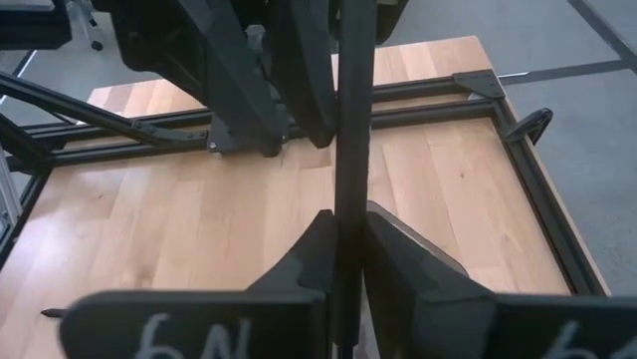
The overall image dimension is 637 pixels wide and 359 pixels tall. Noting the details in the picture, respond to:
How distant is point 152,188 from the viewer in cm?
49.0

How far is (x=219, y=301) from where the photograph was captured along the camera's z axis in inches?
1.35

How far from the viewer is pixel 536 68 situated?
168.7 cm

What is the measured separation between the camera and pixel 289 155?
0.490m

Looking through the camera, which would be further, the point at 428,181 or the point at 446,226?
the point at 428,181

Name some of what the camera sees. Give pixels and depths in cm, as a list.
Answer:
- black stick (350, 120): 9.4 cm
- shaft (348, 200): 9.8 cm

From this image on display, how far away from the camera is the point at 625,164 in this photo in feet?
4.365

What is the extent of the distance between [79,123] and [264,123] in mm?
660

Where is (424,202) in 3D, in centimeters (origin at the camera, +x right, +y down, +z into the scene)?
(13.9, 3.1, 41.9)

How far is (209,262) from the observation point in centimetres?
41.3

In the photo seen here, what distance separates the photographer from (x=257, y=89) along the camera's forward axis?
92mm

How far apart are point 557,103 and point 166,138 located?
1.776 metres

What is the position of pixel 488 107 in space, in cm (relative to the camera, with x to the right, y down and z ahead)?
(25.0, -10.5, 47.0)

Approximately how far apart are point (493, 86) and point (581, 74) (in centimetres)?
162.4

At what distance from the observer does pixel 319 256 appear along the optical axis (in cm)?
7.1

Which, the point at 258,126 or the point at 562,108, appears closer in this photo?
the point at 258,126

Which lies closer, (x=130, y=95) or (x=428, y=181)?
(x=428, y=181)

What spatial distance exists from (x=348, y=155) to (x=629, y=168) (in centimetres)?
177.1
